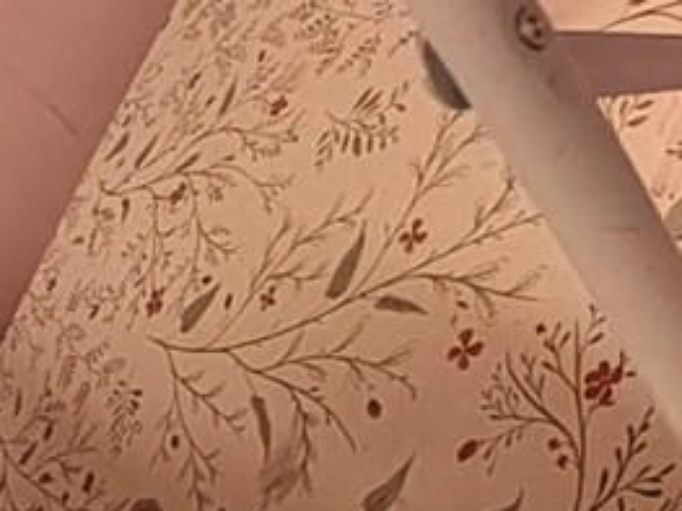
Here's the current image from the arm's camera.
Operator: depth from camera for the spot at pixel [309, 167]
Measure in millimetres. Reply in plain English.
Robot: Around 420 millimeters.
Operator: in the picture how much farther away the spot at pixel [296, 58] is than the spot at pixel [289, 242]
Measure in millimetres. Reply in plain English.
Robot: I'd say 82 millimeters.
Operator: Which is the closer of the two, the spot at pixel [190, 473] or the spot at pixel [149, 333]? Reply in plain English.
Robot: Closer: the spot at pixel [190, 473]
Operator: What's the 3D distance the spot at pixel [149, 333] to the spot at pixel [387, 252] (millimetres)? Reply in plain English.
Robot: Around 180 millimeters, point to point.
Operator: Is the spot at pixel [374, 102] more distant from the camera than 800 millimeters?
Robot: no
Operator: How far is the spot at pixel [387, 252] from where the picture was taken (millimetres)? Reply in plain English.
Robot: Approximately 344 millimeters.
